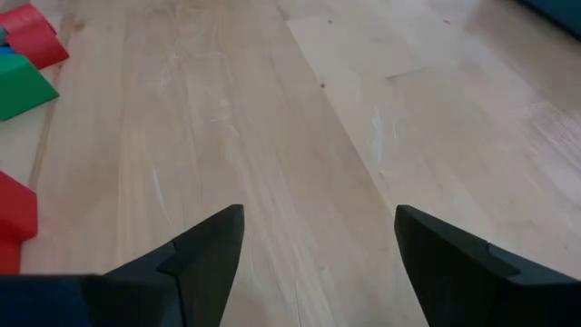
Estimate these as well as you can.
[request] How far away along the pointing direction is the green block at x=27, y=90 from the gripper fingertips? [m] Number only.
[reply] 0.108
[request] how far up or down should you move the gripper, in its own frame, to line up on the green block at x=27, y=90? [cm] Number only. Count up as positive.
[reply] 3.3
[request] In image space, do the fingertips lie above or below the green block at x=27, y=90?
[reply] below
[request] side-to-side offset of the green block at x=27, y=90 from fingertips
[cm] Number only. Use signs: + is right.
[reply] -19.1
